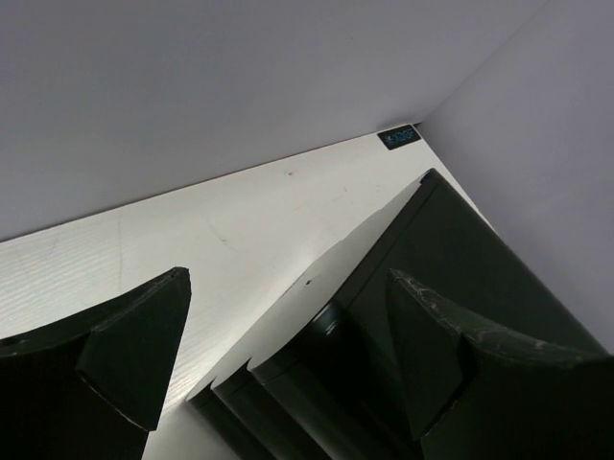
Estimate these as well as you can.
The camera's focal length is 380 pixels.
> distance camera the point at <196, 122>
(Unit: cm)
Its depth is about 29.5 cm.
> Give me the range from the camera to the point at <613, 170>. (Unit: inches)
Around 21.5 in.
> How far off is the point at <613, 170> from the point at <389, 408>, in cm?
I get 60.1 cm.
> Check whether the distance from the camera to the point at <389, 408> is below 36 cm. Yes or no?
yes
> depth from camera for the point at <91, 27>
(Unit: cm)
It's roughly 17.7 cm from the lens.
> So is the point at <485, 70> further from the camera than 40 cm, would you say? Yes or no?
yes
